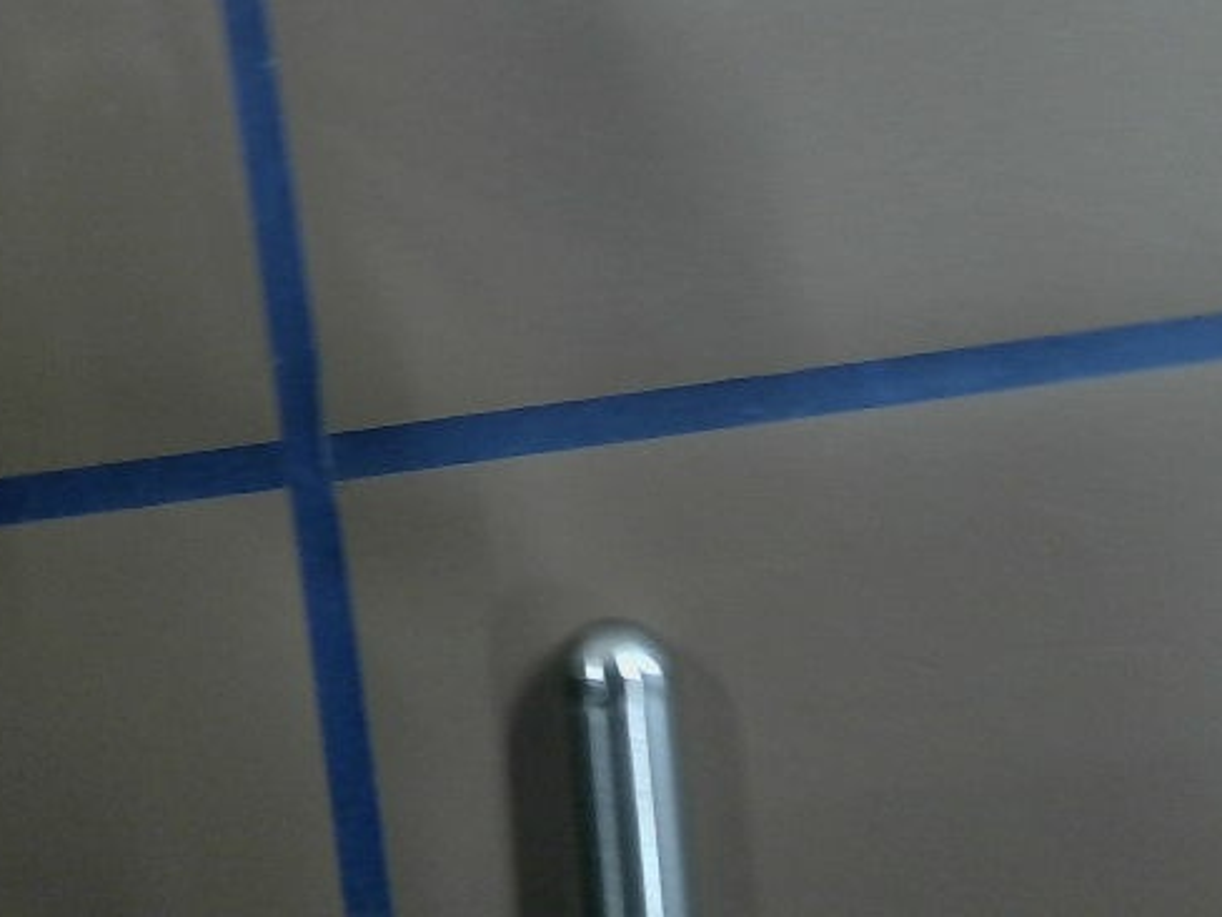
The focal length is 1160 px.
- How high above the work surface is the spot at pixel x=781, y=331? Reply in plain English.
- It's 0.0 cm up.
